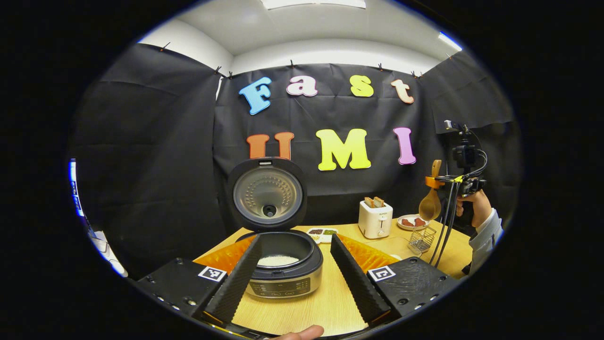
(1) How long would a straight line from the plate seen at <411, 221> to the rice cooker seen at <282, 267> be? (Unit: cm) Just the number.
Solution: 77.0
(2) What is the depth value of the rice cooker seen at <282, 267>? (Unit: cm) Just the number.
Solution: 24.8
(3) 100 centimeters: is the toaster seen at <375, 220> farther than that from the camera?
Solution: No.
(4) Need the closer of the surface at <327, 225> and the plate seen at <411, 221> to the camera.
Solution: plate seen at <411, 221>
